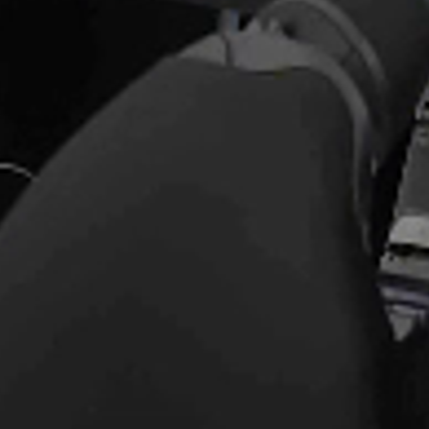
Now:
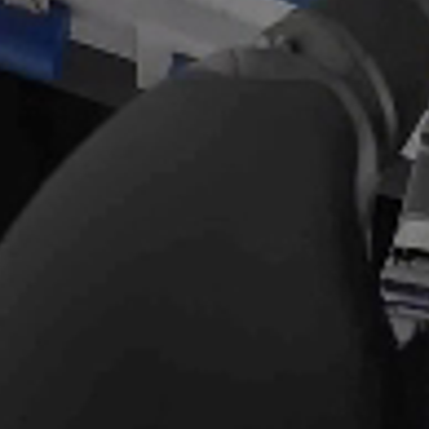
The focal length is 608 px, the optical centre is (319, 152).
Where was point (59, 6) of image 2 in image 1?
out of view
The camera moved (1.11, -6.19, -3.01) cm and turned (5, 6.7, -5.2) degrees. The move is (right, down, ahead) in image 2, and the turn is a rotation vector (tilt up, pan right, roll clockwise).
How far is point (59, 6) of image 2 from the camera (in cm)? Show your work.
In image 1: out of view, so can't triangulate
Depth ≈ 29.3 cm
